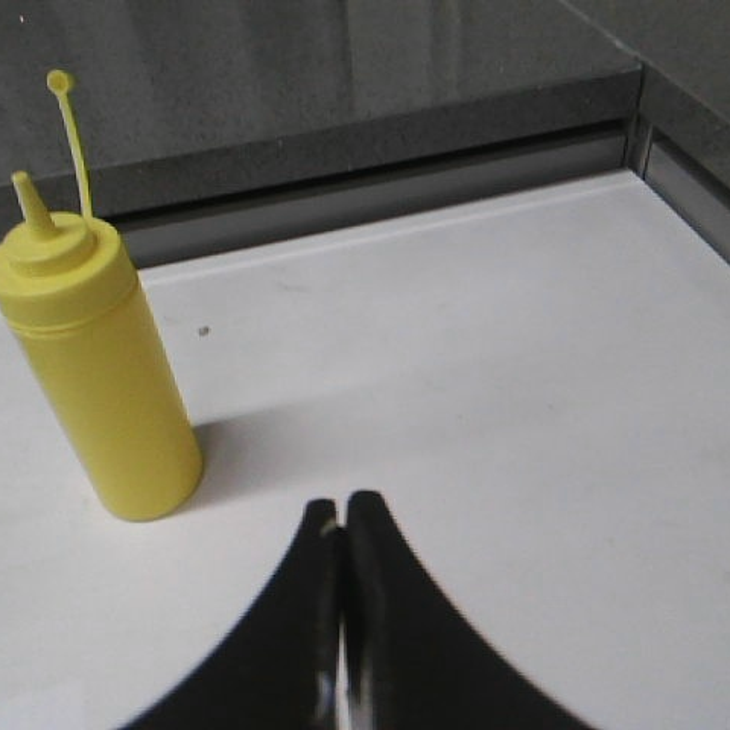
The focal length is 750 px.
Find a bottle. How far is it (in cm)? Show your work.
Pixel: (63, 277)
Endpoints: (12, 326), (138, 283)
Apparent size = sqrt((138 - 12)**2 + (326 - 283)**2) = 133 px
Real size ~ 5.6 cm
Distance = focal length * real size / apparent size = 750 * 5.6 / 133 = 31.6 cm
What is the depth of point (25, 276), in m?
0.32
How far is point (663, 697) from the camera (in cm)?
32.9
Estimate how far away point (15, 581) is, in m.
0.40
